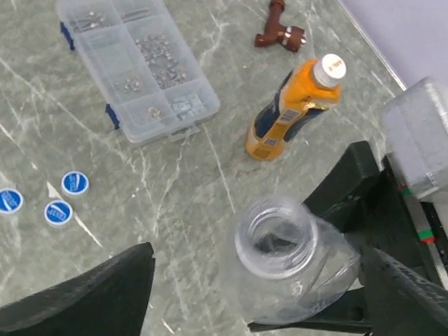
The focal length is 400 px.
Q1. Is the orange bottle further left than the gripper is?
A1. No

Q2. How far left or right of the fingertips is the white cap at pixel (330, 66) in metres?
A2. I'd say 0.060 m to the right.

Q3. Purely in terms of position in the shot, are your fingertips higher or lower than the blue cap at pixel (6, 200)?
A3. The fingertips are lower in the shot.

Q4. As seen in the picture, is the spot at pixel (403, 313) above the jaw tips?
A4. No.

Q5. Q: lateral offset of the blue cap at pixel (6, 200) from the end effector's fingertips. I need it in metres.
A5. That's 0.296 m to the left.

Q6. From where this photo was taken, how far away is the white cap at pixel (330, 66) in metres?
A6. It's 0.417 m away.

